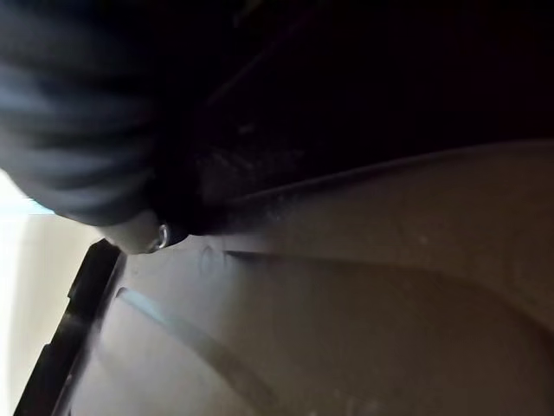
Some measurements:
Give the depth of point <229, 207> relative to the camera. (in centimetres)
About 12.7 centimeters

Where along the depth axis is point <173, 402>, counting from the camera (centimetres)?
About 12.4 centimeters

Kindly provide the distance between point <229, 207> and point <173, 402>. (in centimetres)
About 9.2 centimeters

